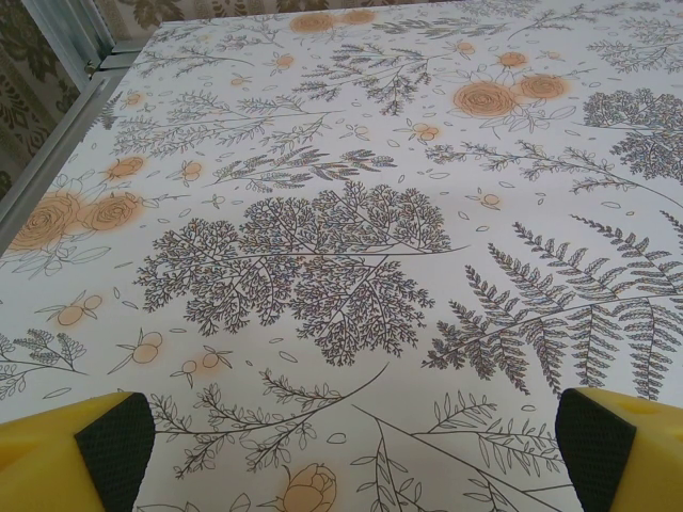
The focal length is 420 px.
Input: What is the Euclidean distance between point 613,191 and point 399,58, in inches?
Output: 7.2
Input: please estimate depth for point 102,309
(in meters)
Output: 0.199
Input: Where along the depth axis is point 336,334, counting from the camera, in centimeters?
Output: 18.0
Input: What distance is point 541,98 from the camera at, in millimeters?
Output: 269
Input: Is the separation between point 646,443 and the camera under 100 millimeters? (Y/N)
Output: Y
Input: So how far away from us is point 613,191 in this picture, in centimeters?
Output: 21.5
